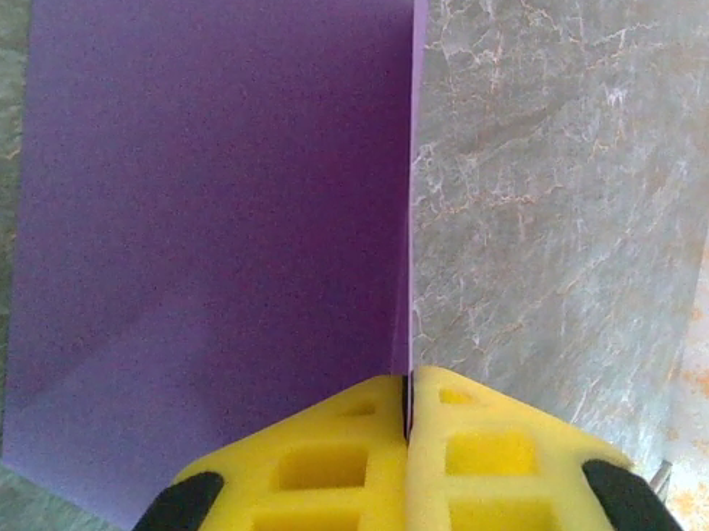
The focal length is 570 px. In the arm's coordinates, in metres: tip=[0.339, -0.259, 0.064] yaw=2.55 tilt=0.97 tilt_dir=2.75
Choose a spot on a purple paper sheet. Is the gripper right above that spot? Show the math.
Purple paper sheet: pixel (211, 272)
Where the gripper would land: (247, 322)
Offset right in the picture ≈ -0.005 m
Offset up in the picture ≈ 0.013 m
Picture right, in the arm's axes = (cos(yaw), sin(yaw)) = (cos(2.55), sin(2.55)) = (-0.830, 0.558)
Picture up, in the arm's axes = (-sin(yaw), cos(yaw)) = (-0.558, -0.830)
Move = offset right × picture right + offset up × picture up = -0.005 × (-0.830, 0.558) + 0.013 × (-0.558, -0.830) = (-0.003, -0.014) m
Target = tip + move = (0.339, -0.259) + (-0.003, -0.014) = (0.336, -0.273) m
Distance to move = √((-0.003)² + (-0.014)²) = 0.014 m
Lined up (within 0.02 m)? 0.014 < 0.02, so yes
